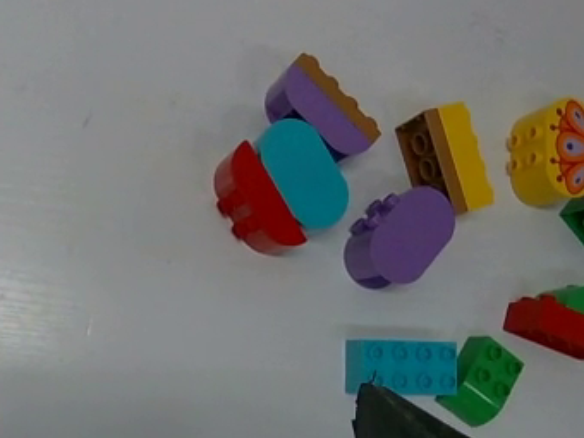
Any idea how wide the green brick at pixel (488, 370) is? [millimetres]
about 36 millimetres
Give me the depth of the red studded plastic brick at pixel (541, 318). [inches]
about 15.8 inches
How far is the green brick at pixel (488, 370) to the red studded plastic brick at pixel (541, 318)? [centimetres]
about 4.6 centimetres
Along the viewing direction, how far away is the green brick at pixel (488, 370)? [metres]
about 0.398 metres
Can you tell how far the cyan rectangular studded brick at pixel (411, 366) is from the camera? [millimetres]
about 387 millimetres
